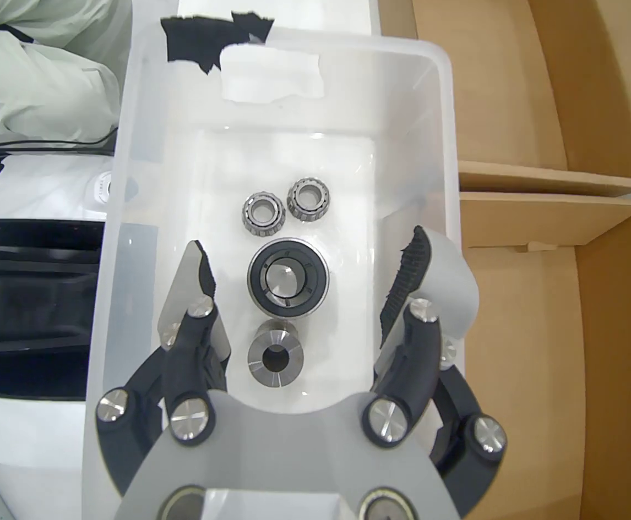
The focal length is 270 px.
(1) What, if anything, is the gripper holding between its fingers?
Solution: The gripper is not holding anything, as its fingers are open.
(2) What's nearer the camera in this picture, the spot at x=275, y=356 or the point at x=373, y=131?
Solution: The spot at x=275, y=356, I think.
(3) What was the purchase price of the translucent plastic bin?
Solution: The photo does not show what the bin cost, so its price cannot be determined.
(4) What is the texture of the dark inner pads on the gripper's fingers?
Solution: The dark inner pads have a ridged texture.
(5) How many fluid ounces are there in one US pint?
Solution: 16 US fluid ounces.
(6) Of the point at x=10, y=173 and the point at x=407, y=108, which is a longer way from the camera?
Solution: The point at x=10, y=173 is more distant.
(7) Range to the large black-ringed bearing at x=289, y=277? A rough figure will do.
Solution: Looks like 18 cm.
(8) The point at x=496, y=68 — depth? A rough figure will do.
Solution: Roughly 27 cm.
